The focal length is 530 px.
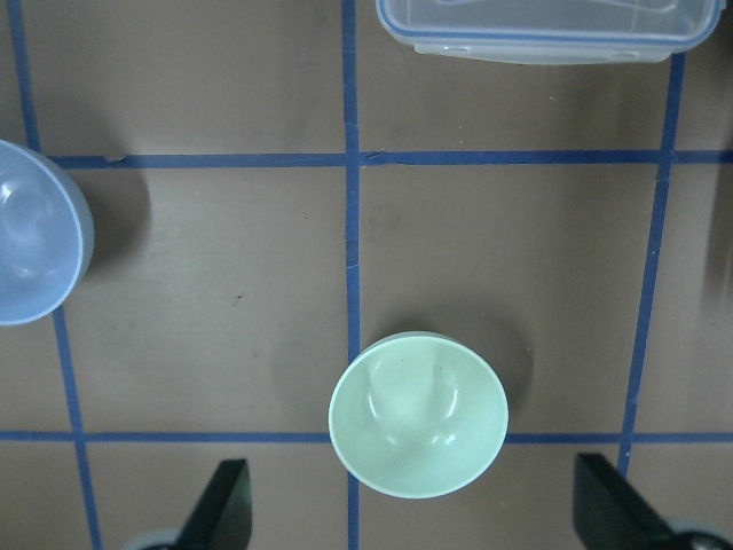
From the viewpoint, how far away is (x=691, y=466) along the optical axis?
0.466 meters

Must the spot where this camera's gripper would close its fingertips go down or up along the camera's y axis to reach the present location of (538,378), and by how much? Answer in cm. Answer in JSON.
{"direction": "down", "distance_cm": 3.0}

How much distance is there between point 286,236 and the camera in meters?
0.421

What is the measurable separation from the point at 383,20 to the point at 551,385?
315mm

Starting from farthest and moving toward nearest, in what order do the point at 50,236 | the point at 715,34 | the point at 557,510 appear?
the point at 557,510 > the point at 50,236 > the point at 715,34

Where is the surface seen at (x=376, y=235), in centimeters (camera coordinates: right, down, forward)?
(0.6, -3.1, 42.0)

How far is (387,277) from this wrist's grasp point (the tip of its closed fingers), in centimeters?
27.4

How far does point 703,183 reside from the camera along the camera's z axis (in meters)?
0.403

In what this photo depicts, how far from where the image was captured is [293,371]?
1.484ft

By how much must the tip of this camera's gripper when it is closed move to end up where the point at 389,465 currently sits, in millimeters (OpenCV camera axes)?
(5, 96, 269)

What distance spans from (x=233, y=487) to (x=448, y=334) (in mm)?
327

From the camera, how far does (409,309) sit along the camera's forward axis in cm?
43.5

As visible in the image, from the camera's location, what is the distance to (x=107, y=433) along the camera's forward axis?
47.2 centimetres

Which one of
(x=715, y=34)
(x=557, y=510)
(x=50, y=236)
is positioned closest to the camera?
(x=715, y=34)

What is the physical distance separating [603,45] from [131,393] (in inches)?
17.43

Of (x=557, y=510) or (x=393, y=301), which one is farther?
(x=557, y=510)

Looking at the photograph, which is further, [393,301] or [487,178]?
[393,301]

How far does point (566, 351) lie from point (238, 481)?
0.366 metres

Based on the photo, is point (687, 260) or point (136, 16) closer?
point (136, 16)

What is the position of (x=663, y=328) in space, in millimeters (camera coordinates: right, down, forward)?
(240, 43, 434)

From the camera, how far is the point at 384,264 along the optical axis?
0.426 m

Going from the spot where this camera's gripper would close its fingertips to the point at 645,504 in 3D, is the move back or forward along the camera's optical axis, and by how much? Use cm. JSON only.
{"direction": "back", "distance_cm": 4.3}

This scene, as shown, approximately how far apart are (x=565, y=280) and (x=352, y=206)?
7.06 inches

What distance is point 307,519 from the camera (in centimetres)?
49.1

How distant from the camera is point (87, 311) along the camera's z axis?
44.3cm

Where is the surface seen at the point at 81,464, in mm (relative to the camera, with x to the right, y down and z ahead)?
(-260, 172, 481)

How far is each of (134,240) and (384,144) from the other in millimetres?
212
